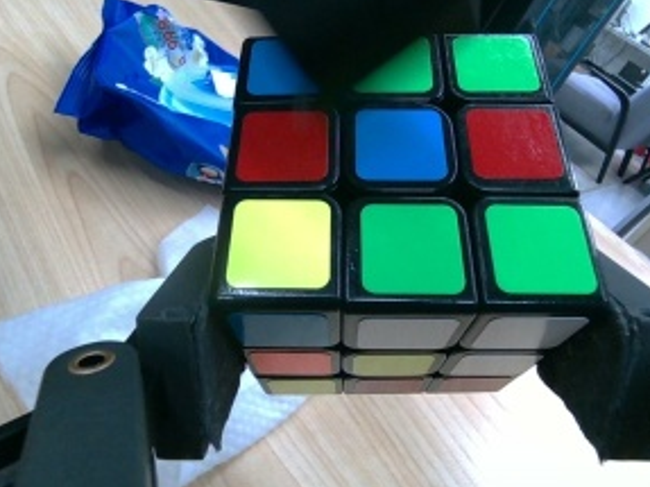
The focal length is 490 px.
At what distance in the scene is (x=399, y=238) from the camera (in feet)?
0.247

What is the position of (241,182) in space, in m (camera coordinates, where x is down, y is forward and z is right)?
(-0.010, 0.080, -0.013)

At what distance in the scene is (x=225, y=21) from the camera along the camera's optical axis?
47.7 cm

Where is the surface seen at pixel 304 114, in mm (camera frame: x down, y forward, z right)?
(-22, 85, -3)

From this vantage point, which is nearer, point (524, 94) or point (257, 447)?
point (524, 94)

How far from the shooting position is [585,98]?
2.838 m

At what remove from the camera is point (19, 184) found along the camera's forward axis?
0.221 m

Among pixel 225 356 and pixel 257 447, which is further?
pixel 257 447

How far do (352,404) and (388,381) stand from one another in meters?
0.106

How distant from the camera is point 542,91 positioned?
0.085 meters

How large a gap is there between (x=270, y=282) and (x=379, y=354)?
0.087 ft

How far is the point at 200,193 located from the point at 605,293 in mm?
226

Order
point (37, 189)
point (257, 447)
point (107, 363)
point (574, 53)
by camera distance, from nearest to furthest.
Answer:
point (107, 363), point (257, 447), point (37, 189), point (574, 53)

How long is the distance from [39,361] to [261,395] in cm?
7.7

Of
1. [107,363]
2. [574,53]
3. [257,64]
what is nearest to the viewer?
[107,363]

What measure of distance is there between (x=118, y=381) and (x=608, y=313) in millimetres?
69

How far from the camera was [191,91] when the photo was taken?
0.279 meters

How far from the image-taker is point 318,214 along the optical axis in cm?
7.7

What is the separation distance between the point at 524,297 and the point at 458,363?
0.97 inches

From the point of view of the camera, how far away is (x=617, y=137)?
2.782 metres

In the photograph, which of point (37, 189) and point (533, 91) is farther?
point (37, 189)

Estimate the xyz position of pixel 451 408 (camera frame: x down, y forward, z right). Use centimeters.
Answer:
(7.6, 22.5, 5.8)

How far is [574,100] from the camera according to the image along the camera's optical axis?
2.876 metres
